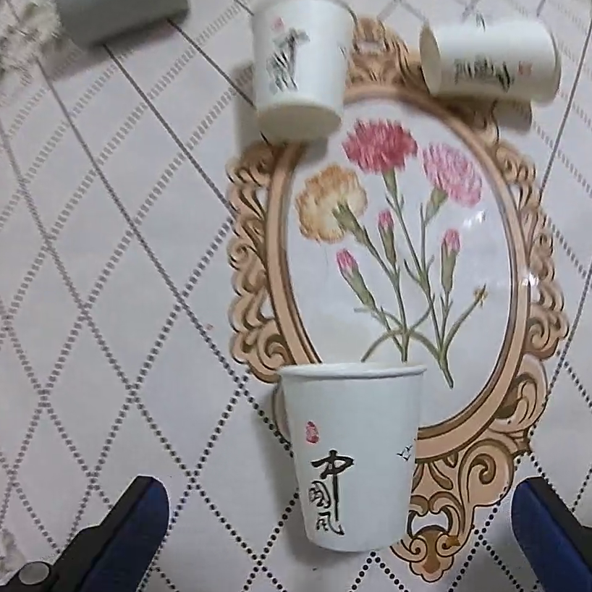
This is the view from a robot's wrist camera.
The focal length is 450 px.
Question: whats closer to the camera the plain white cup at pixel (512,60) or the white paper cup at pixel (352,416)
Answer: The white paper cup.

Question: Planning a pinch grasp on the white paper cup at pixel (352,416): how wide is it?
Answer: 5.7 cm.

